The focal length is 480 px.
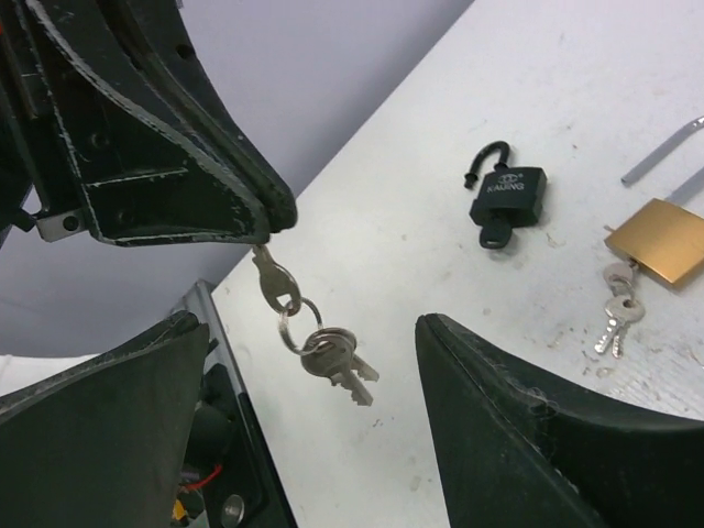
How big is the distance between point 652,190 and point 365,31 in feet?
1.458

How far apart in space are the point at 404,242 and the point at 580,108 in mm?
204

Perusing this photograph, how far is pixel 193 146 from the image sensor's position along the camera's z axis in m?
0.149

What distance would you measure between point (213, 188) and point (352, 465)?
31.8 cm

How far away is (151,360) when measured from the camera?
0.339 feet

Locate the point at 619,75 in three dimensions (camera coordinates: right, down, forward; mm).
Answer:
(240, -170, 442)

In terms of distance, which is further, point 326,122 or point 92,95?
point 326,122

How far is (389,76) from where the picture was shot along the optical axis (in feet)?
2.316

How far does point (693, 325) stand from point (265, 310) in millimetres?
429

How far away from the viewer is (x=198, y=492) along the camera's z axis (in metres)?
0.481

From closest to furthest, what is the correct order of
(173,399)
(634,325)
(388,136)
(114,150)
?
(173,399), (114,150), (634,325), (388,136)

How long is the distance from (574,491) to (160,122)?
0.146 meters

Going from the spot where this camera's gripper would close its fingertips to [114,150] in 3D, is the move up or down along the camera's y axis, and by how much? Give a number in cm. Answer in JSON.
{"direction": "up", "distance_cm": 6.1}

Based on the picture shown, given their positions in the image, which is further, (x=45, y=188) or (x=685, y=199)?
(x=685, y=199)

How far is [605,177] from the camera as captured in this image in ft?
1.303

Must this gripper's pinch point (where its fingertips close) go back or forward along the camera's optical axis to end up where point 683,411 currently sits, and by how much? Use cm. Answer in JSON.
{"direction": "forward", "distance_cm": 13.8}

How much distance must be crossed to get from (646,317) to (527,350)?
0.079 meters

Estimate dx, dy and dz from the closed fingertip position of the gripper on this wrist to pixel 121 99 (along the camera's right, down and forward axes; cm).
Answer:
(-6.2, -7.2, 0.2)

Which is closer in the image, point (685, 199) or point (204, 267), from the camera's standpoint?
point (685, 199)

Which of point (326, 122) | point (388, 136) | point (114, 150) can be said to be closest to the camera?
point (114, 150)

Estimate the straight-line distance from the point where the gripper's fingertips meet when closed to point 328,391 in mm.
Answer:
329

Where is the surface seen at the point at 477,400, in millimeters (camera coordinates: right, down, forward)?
(25, 28, 98)

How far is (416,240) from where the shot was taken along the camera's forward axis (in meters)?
0.493

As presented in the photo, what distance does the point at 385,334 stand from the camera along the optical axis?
17.82 inches

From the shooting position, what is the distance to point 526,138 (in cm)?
47.5

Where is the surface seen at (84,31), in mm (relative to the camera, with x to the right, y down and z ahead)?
(-90, -78, 152)

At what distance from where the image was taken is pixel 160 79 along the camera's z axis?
0.164 m
